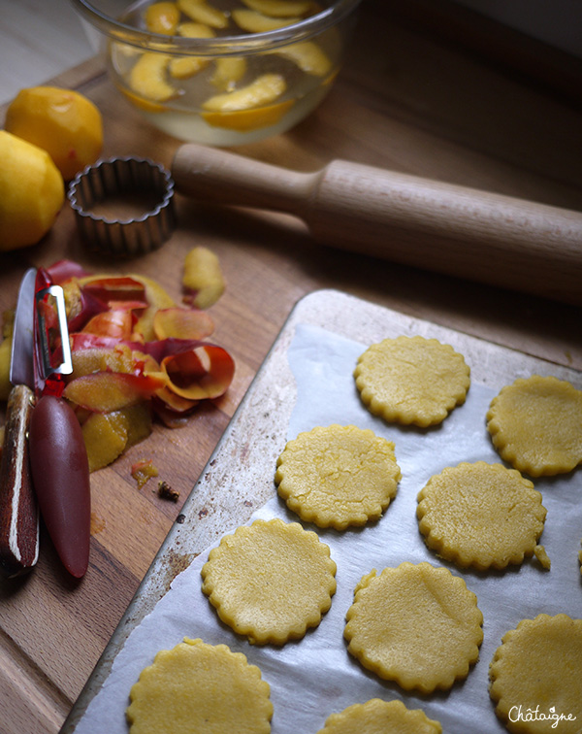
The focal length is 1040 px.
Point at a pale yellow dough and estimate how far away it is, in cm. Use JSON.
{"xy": [415, 626], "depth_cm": 44.8}
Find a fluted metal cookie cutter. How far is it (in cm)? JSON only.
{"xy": [125, 188], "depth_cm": 62.9}
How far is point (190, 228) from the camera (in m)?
0.620
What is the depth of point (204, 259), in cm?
59.5
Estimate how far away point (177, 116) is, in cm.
61.3
